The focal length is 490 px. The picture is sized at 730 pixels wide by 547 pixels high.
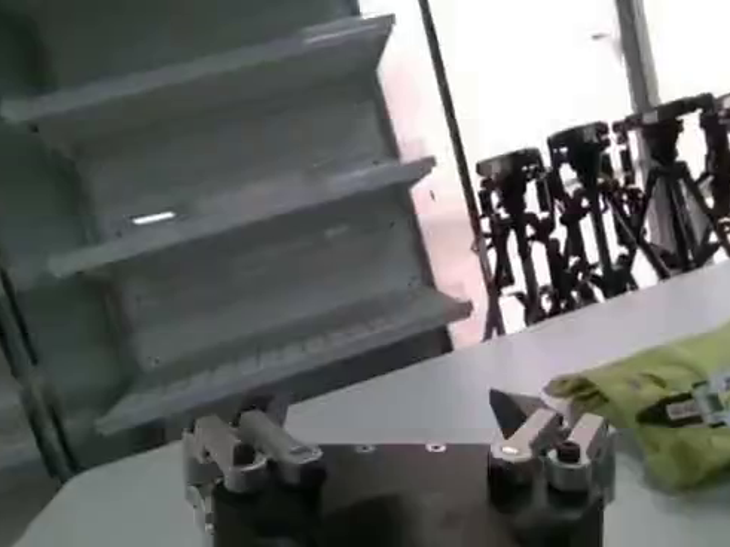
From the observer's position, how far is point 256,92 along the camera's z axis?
1.33m

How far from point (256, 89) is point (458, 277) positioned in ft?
2.73

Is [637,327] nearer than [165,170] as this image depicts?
Yes

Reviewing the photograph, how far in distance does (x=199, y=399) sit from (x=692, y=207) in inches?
59.72

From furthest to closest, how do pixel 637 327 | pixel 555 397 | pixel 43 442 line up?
1. pixel 43 442
2. pixel 637 327
3. pixel 555 397

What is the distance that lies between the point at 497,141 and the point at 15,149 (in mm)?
1444

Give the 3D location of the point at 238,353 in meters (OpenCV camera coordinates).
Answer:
(-0.340, 0.214, 1.316)

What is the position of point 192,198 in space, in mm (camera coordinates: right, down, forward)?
(-504, -219, 1431)

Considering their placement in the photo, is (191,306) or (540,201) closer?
(540,201)

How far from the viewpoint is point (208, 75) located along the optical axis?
1.09m

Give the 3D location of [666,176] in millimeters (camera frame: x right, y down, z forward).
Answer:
(919, -296, 1494)

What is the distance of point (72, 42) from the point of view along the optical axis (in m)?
1.36

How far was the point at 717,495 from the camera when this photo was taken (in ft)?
1.01

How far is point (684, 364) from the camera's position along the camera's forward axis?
464 millimetres

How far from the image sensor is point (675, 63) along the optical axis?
1.93 metres

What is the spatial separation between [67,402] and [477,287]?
3.903ft

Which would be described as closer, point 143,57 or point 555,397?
point 555,397

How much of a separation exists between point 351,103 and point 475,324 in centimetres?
80.4

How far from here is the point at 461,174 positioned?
1.08 meters

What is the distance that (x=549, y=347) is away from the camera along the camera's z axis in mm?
619

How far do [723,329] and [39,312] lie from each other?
1.15m

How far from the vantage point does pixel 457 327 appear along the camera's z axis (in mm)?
1591

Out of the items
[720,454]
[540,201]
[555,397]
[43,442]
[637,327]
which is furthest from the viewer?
[540,201]
